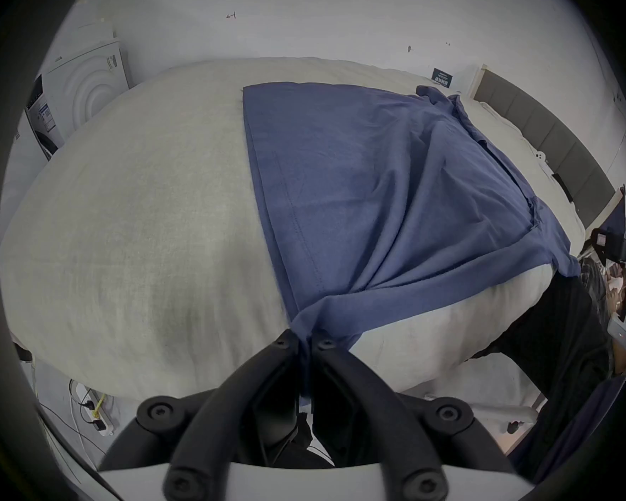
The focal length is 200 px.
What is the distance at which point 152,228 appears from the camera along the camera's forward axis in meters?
0.131

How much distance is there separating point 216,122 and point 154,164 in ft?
0.338

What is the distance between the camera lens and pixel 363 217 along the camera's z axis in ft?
0.518

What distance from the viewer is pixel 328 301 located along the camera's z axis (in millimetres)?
115

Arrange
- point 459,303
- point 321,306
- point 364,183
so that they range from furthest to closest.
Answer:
point 364,183, point 459,303, point 321,306

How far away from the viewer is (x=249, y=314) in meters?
0.115

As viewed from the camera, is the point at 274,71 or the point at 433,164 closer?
the point at 433,164

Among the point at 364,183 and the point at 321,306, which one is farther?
the point at 364,183

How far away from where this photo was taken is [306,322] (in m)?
0.106

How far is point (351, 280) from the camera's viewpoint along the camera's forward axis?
5.29 inches

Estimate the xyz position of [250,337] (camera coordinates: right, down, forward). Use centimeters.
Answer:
(-3.7, 5.2, 11.0)

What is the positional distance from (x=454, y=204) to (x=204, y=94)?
451mm

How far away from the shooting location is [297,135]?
0.206 meters

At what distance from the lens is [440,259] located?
0.144 m

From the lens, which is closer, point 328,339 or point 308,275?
point 328,339

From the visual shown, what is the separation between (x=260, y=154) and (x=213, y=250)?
0.112 meters

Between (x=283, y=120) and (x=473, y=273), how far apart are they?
0.271m

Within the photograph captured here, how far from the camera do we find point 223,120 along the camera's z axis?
21.9 centimetres

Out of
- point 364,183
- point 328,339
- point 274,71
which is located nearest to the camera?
point 328,339

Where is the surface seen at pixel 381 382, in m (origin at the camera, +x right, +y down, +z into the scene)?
(0.025, 0.048, 0.061)

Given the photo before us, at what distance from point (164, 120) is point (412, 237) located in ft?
1.258

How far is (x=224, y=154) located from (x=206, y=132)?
0.068 m

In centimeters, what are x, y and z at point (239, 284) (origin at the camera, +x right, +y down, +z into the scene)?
(-4.7, 2.2, 12.2)
